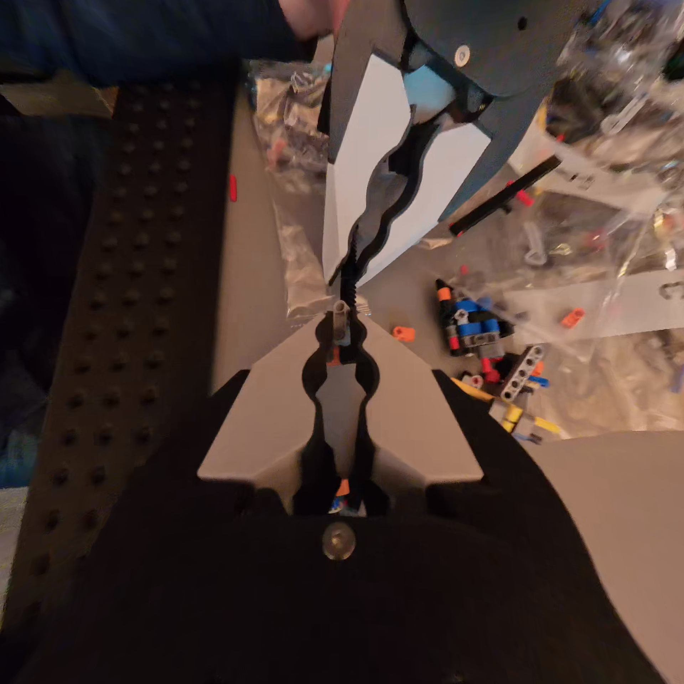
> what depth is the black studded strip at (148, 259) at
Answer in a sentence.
It's 20.0 centimetres away.
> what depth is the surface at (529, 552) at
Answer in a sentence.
It's 5.2 centimetres away.
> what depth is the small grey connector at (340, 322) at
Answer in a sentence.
It's 14.5 centimetres away.
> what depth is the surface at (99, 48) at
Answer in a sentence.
It's 22.1 centimetres away.
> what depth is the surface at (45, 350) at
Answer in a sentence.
It's 29.3 centimetres away.
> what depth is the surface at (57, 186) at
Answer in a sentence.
It's 32.8 centimetres away.
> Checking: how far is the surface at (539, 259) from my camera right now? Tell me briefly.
21.8 centimetres.
